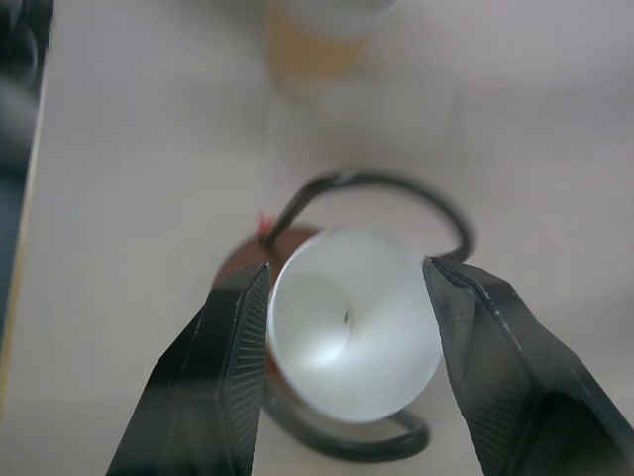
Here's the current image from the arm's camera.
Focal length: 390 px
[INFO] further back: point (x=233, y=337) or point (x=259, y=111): Point (x=259, y=111).
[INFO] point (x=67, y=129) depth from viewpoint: 246 mm.
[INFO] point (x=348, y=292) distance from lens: 237 mm.
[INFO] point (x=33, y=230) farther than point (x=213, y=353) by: 166 mm.
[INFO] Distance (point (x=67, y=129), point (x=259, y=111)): 124 mm.
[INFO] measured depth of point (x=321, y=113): 291 mm.
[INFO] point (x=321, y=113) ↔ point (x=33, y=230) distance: 203 mm.
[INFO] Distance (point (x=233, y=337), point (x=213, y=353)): 4 mm.
